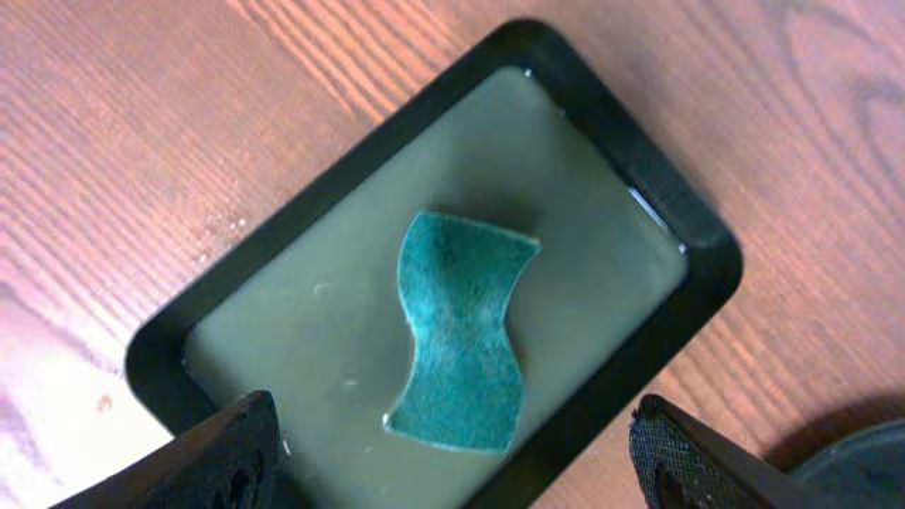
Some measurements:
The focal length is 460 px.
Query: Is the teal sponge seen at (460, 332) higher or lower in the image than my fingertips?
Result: Higher.
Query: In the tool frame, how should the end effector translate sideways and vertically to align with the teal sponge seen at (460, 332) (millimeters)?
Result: Right 3 millimeters and down 65 millimeters.
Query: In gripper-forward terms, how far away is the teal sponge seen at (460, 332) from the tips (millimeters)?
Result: Roughly 120 millimeters.
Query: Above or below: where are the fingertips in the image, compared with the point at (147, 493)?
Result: Above.
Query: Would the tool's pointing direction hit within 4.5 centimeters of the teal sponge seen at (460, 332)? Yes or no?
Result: No.
